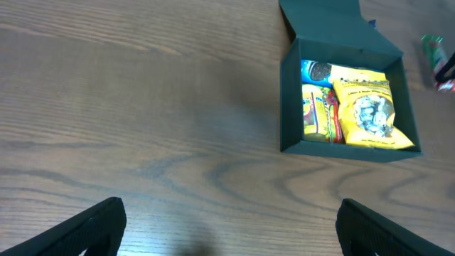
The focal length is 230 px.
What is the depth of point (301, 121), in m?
0.347
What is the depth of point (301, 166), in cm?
39.6
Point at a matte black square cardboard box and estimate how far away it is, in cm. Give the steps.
Location: (337, 39)
Opposite edges: (280, 81), (405, 80)
Span in the image = sqrt((405 - 280)^2 + (81 - 80)^2) = 125 px
True span ≈ 21.4 cm
Distance from the camera = focal length * true span / span in the image = 230 * 21.4 / 125 = 39.4 cm
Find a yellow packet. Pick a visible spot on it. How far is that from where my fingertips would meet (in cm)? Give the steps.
Where the fingertips would meet: at (226, 209), depth ≈ 9.5 cm
Yellow packet: at (367, 111), depth ≈ 37.9 cm
Forward = object depth - fingertip depth = 37.9 - 9.5 = 28.4 cm
Right of the fingertips ≈ 22.9 cm
Down from the fingertips ≈ -6.1 cm
Distance = sqrt(forward^2 + right^2 + down^2) = sqrt(28.4^2 + 22.9^2 + (-6.1)^2) = 37.0 cm
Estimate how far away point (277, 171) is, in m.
0.388
